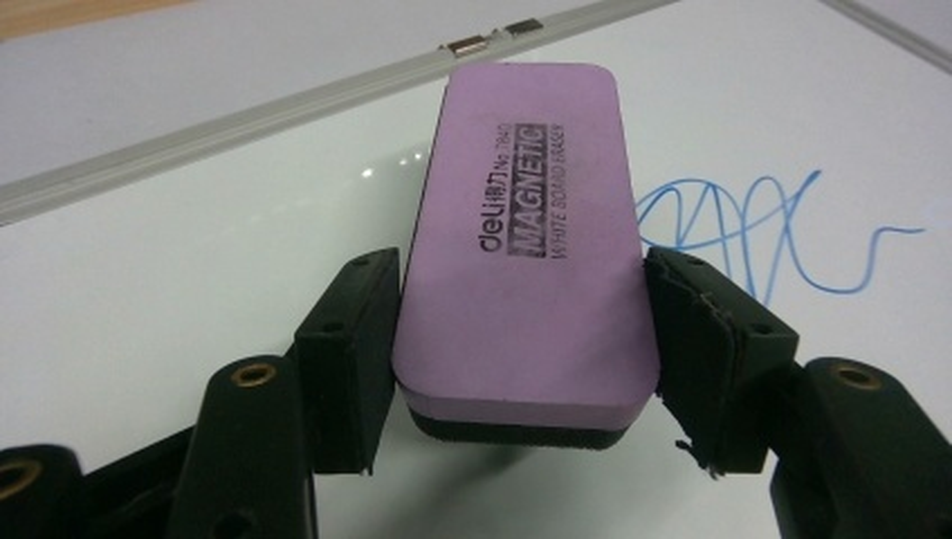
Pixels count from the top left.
> Measure the width of the purple whiteboard eraser near (526, 351) from the image. (in mm)
About 45 mm
> How far back from the lens is the purple whiteboard eraser near (526, 351) (mm)?
About 86 mm
> Camera-to-blue marker scribble near (701, 201) range (mm)?
About 193 mm
> How far apart, point to point, are the blue marker scribble near (701, 201) and the purple whiteboard eraser near (526, 351) (mm)?
About 140 mm
